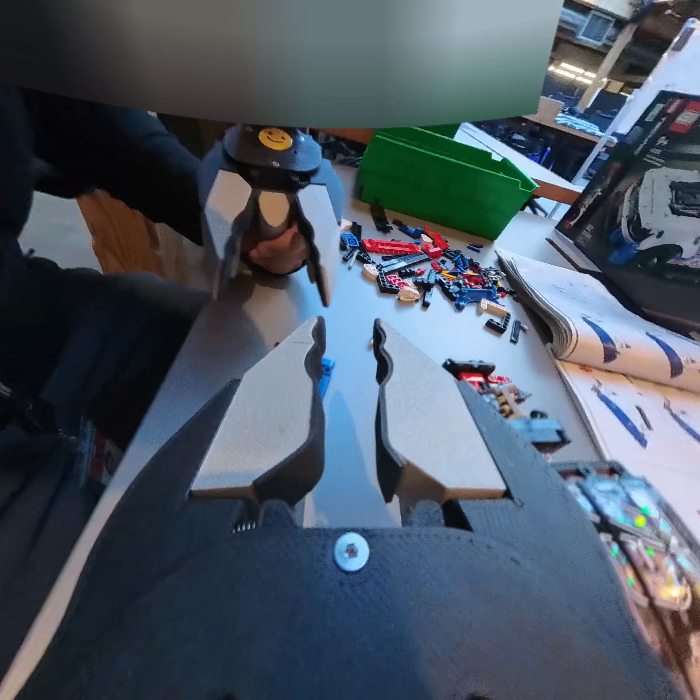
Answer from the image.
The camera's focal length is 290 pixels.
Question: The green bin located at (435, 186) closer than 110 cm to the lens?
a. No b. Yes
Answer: b

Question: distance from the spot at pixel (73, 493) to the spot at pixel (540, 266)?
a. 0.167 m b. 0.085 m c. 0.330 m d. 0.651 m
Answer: d

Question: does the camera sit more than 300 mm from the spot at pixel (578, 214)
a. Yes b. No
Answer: a

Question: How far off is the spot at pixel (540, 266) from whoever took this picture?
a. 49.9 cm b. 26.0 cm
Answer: a

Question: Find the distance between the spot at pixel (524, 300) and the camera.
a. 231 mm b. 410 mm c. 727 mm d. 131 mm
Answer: b

